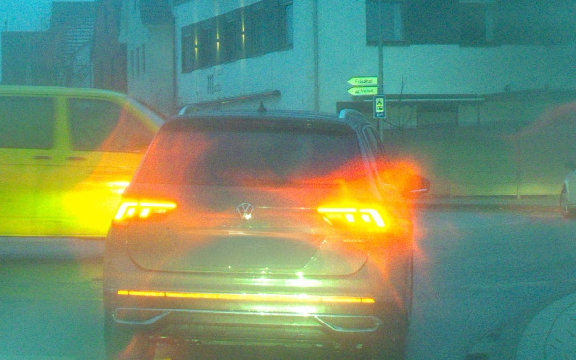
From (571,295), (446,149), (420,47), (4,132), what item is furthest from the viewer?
(420,47)

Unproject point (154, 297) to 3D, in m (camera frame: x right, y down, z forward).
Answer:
(-0.74, 0.65, 8.93)

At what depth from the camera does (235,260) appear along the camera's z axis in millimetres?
8943

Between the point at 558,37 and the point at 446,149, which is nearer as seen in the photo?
the point at 446,149

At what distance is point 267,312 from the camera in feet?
29.0

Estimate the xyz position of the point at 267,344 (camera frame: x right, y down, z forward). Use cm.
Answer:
(-11, 90, 886)

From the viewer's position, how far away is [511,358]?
434 inches

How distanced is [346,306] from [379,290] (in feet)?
0.65

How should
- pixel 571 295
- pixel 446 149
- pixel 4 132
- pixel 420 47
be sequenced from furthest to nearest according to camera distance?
pixel 420 47
pixel 446 149
pixel 4 132
pixel 571 295

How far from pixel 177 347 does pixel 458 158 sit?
115ft

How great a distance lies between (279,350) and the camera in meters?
8.88

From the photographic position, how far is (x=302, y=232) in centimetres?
894

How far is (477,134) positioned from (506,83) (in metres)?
6.58

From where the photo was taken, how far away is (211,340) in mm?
8872

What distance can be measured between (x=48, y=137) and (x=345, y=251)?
924 cm

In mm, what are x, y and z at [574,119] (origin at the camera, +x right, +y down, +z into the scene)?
(8845, -1853, 49754)

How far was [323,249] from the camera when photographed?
8.89 m

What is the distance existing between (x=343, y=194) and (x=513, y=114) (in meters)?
41.3

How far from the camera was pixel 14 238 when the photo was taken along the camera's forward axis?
692 inches

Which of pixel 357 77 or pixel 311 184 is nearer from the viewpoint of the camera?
pixel 311 184

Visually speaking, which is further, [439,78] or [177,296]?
[439,78]

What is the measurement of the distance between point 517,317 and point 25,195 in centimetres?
621

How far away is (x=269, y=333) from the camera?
8820 millimetres
